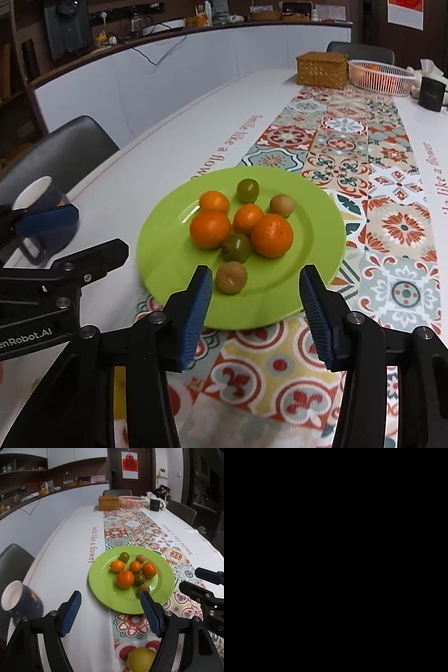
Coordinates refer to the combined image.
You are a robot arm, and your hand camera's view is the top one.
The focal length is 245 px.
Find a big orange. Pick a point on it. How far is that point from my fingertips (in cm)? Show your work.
Where the fingertips would meet: pixel (258, 273), depth ~ 12.9 cm
Big orange: pixel (210, 229), depth ~ 22.8 cm
Ahead = object depth - fingertip depth = 22.8 - 12.9 = 9.9 cm
Right of the fingertips ~ -4.4 cm
Down from the fingertips ~ -1.4 cm
Distance = sqrt(ahead**2 + right**2 + down**2) = sqrt(9.9**2 + (-4.4)**2 + (-1.4)**2) = 10.9 cm
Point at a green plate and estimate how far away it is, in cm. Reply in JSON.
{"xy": [165, 250], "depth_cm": 24.3}
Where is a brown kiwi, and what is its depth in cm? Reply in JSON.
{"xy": [231, 277], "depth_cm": 20.0}
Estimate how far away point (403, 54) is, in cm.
152.2
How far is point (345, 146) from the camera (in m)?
0.400
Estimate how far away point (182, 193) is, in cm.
30.2
